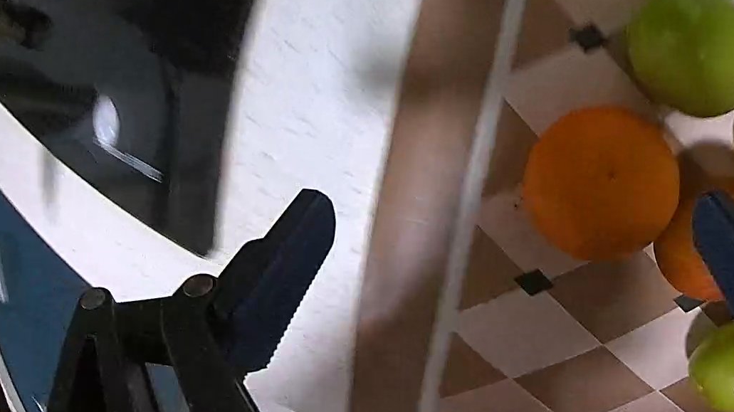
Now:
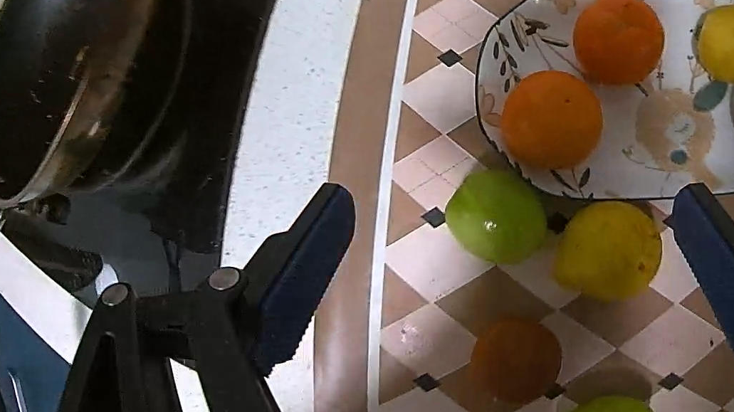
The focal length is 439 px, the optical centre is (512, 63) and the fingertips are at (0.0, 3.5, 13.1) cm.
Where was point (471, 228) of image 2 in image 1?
[668, 56]
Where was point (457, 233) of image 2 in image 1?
[636, 62]
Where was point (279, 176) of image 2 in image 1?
out of view
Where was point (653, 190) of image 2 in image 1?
out of view
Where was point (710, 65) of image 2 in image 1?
out of view
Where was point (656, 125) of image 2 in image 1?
out of view
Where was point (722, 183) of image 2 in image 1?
out of view
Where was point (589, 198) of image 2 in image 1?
out of view
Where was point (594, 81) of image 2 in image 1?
out of view
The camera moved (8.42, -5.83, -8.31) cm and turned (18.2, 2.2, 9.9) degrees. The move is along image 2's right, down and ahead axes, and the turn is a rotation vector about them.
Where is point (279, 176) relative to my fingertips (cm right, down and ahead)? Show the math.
In image 1: out of view, so can't triangulate
Depth ≈ 29.4 cm
Right of the camera ≈ -17.8 cm
Down from the camera ≈ 8.7 cm
Offset = (right, down, depth) - fingertips = (-17.8, 8.7, 29.4) - (0.0, 3.5, 13.1) = (-17.8, 5.2, 16.3) cm
Between the fingers? no
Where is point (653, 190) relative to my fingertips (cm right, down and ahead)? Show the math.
In image 1: out of view, so can't triangulate
Depth ≈ 26.8 cm
Right of the camera ≈ 9.2 cm
Down from the camera ≈ 8.3 cm
Offset = (right, down, depth) - fingertips = (9.2, 8.3, 26.8) - (0.0, 3.5, 13.1) = (9.2, 4.8, 13.7) cm
Between the fingers? no
